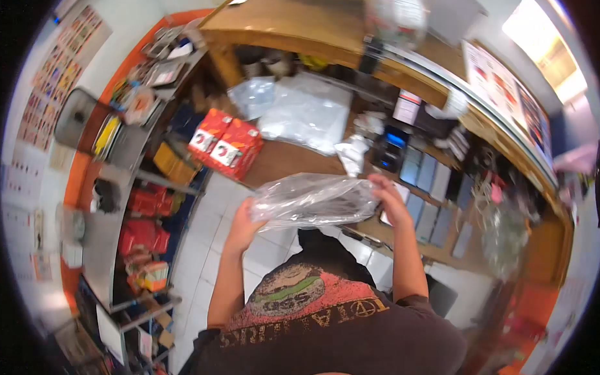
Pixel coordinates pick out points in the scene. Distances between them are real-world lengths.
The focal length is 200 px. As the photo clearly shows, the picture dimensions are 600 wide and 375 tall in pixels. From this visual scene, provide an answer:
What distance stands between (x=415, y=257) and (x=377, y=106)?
2.016 ft

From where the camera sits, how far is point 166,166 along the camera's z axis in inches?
50.74

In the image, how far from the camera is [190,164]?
53.27 inches

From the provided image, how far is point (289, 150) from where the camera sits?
0.751 meters

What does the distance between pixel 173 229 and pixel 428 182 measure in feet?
6.019

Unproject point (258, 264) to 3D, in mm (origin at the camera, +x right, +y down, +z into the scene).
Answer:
(-280, 525, 1263)

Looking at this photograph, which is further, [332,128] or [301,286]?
[332,128]

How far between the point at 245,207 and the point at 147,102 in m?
0.846

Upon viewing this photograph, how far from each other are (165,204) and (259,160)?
45.65 inches

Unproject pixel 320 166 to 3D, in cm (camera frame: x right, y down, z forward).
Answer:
(7.7, -7.9, 73.1)

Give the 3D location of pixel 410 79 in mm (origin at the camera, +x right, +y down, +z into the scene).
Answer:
(262, -256, 368)

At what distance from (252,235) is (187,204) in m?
1.347

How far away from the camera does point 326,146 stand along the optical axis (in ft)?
2.409

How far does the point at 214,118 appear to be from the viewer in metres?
0.653

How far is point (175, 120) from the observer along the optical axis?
134.5cm

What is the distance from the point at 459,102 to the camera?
33.8 cm

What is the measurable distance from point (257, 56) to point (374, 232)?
84.8 cm

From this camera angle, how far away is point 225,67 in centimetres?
67.3

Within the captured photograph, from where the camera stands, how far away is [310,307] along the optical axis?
0.818 feet
